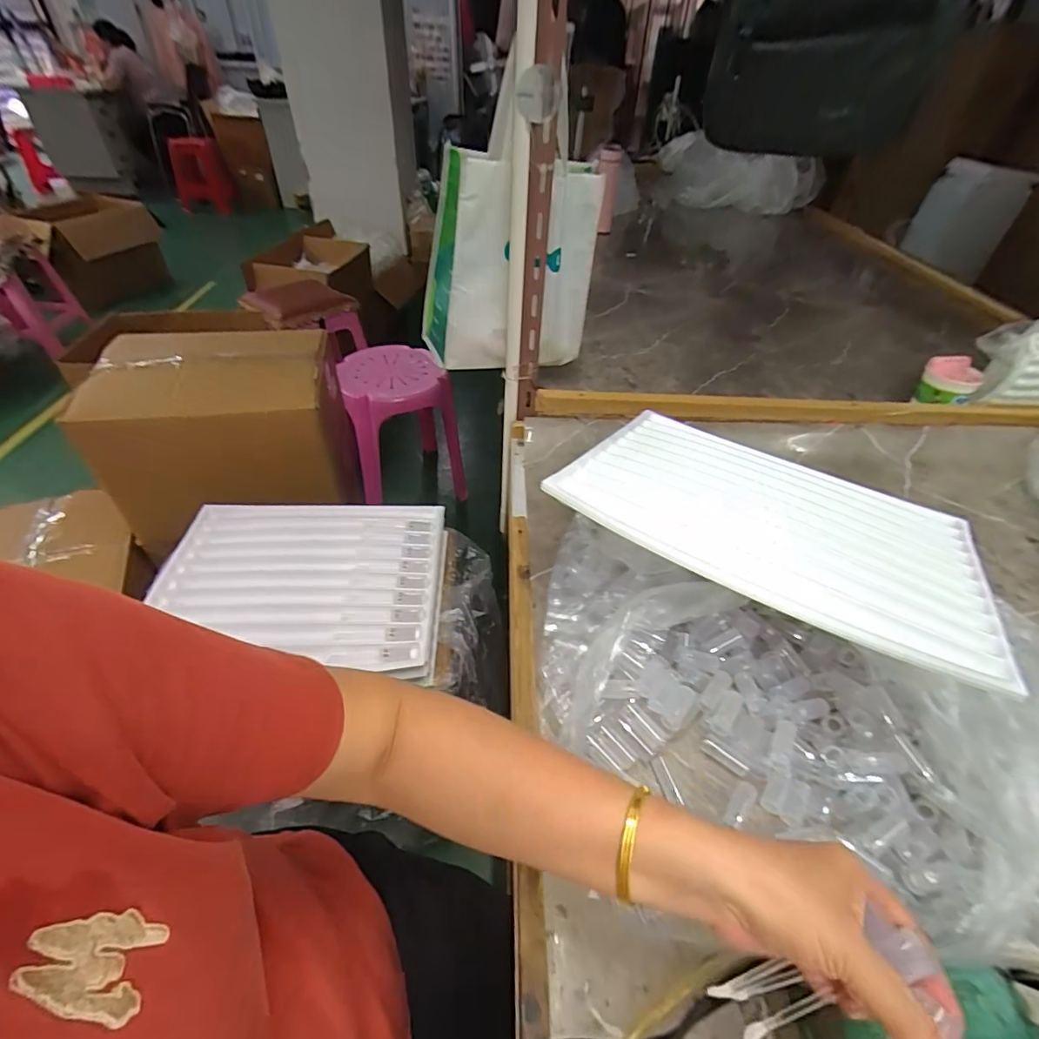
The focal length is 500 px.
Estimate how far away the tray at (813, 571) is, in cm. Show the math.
Edge pixels: (542, 482), (1010, 646)
True size ≈ 52.6 cm
Apparent size = √((1010 − 542)² + (646 − 482)²) = 496 px
Depth = focal length × true size / apparent size = 500 × 52.6 / 496 = 53.0 cm
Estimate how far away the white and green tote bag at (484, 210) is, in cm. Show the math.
Edge pixels: (513, 51), (472, 371)
True size ≈ 44.4 cm
Apparent size = √((513 − 472)² + (371 − 51)²) = 323 px
Depth = focal length × true size / apparent size = 500 × 44.4 / 323 = 68.7 cm
